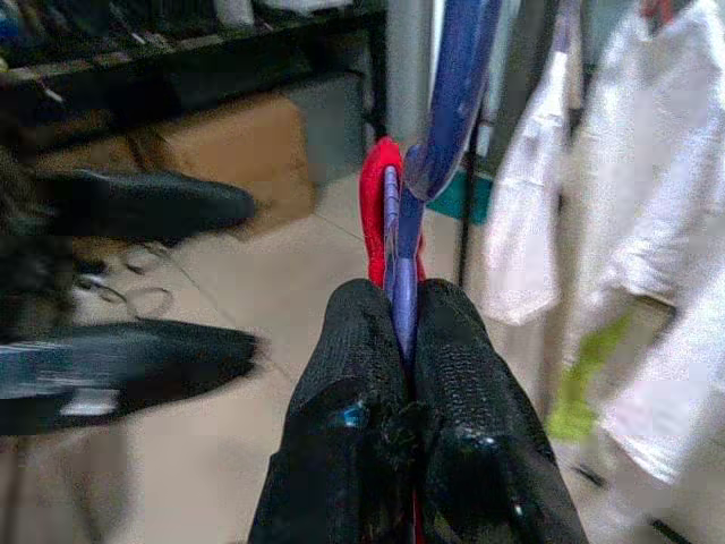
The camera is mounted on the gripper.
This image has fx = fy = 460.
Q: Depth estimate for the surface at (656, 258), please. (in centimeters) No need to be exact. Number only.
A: 40
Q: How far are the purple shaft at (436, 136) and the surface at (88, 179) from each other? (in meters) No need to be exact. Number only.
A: 0.13
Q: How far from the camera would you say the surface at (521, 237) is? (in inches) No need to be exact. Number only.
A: 20
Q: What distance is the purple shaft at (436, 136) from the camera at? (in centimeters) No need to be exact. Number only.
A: 6
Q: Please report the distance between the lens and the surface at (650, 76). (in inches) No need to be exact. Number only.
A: 16
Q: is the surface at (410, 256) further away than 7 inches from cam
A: no
